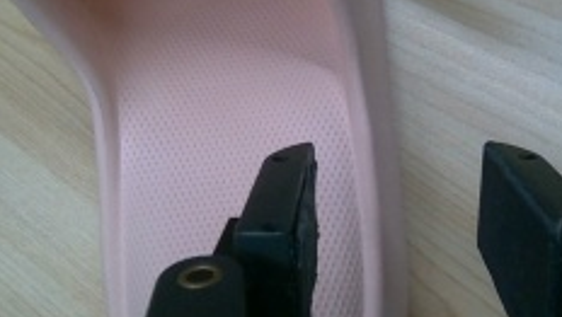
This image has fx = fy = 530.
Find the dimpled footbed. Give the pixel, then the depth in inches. (243, 100), 6.3 in
